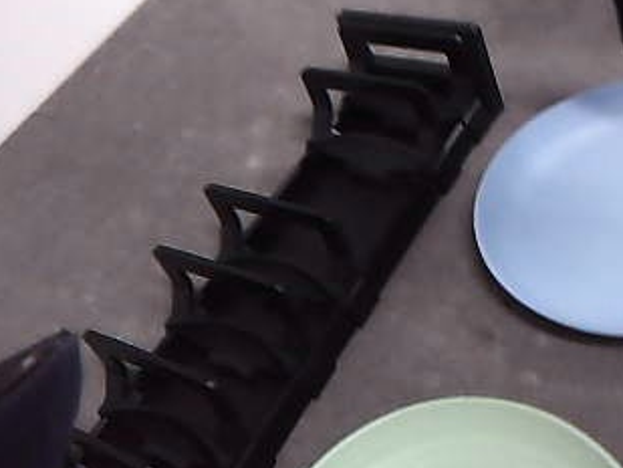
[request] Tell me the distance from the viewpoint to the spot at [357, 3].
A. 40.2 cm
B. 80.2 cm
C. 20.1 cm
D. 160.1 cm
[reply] B
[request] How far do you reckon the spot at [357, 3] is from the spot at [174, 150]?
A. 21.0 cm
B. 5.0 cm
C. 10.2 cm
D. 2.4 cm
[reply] A
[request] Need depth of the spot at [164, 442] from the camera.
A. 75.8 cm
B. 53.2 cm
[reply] B
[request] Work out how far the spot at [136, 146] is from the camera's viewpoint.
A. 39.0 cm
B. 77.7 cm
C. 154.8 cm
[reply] B
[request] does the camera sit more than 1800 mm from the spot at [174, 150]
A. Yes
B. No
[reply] B
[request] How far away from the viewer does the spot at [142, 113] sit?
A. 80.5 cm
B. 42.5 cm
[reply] A
